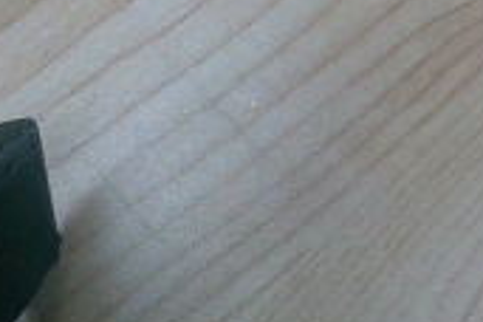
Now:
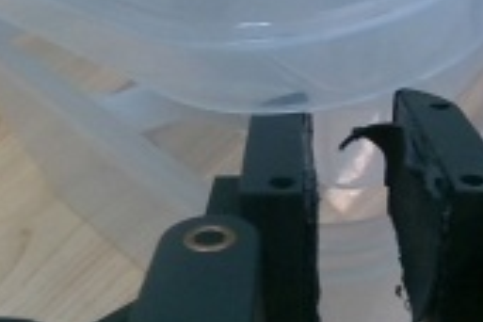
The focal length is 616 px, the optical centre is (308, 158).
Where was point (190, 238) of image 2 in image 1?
on the gripper
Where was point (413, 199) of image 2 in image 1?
on the gripper
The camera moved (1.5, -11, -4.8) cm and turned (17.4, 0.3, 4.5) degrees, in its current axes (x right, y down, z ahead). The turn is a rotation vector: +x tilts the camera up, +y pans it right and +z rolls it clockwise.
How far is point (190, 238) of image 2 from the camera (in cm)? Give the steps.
Match in image 1: it moves with the camera, so can't triangulate
Depth by eye ≈ 7.7 cm
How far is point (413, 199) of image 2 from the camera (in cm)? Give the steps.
Match in image 1: it moves with the camera, so can't triangulate
Depth by eye ≈ 9.5 cm
